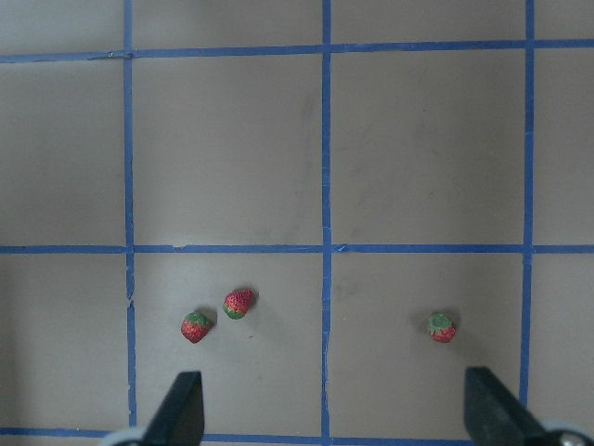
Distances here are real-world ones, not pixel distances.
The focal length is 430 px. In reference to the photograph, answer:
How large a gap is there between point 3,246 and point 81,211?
112mm

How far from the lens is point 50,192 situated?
1.762 ft

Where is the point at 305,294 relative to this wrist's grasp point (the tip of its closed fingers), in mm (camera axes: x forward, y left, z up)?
(364, 3, -27)

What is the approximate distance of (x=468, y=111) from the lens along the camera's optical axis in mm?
507

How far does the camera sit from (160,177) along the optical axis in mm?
529

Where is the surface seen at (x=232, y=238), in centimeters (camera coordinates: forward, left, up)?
(52.7, 8.1, -1.7)

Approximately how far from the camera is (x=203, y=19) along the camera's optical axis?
52.1 centimetres

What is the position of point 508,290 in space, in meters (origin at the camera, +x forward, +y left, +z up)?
(0.512, -0.249, -0.078)

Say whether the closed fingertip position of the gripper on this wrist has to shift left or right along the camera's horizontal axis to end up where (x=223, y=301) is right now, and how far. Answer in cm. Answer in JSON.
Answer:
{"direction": "left", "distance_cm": 10.5}

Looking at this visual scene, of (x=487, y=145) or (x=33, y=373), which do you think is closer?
(x=487, y=145)

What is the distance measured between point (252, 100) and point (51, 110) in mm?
252

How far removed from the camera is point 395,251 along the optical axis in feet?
1.698

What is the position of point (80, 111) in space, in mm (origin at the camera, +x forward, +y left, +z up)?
(532, 270, 139)

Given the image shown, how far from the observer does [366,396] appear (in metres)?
0.523

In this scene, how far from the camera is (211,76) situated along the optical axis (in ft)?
1.714

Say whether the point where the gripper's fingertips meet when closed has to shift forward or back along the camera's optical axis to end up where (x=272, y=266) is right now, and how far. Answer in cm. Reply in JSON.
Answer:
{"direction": "forward", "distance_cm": 36.6}

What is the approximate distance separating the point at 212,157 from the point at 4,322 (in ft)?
1.112

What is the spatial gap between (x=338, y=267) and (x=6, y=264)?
1.369ft

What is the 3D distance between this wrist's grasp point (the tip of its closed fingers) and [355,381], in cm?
39.1

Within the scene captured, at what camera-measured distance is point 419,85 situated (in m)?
0.510

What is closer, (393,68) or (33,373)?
(393,68)

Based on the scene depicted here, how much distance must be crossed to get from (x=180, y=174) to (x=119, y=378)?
0.267 metres

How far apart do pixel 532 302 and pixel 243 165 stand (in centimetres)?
38.1

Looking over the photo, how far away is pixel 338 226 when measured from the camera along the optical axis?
0.520 m
